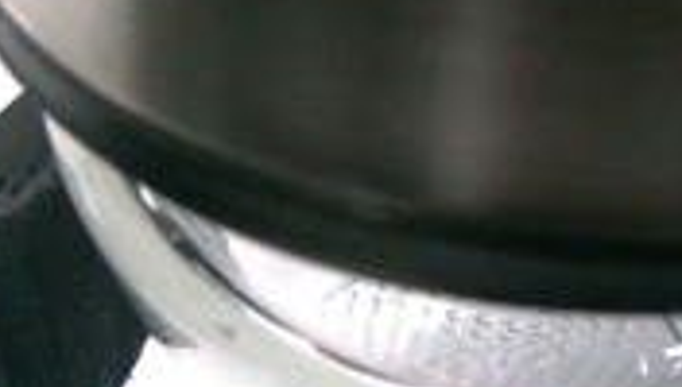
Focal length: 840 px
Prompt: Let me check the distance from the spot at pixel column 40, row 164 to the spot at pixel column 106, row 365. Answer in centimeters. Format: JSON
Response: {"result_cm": 2}

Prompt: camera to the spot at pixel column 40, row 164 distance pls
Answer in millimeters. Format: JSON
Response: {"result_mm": 85}

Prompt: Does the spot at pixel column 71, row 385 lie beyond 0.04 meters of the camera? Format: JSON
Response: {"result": true}

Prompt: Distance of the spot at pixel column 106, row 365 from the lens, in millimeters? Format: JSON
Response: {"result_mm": 93}

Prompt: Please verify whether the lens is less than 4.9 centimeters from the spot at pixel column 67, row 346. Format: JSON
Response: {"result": false}

